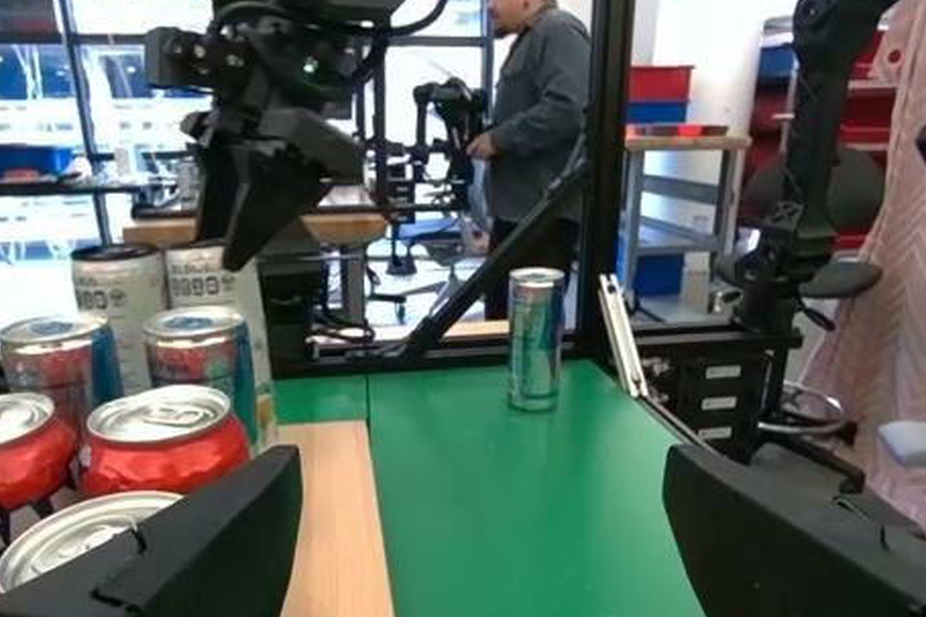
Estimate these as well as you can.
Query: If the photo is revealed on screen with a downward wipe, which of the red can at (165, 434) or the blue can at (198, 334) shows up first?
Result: The blue can
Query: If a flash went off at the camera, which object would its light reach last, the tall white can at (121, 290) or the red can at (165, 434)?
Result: The tall white can
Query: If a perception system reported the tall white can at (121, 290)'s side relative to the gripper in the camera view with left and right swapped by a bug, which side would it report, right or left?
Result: Right
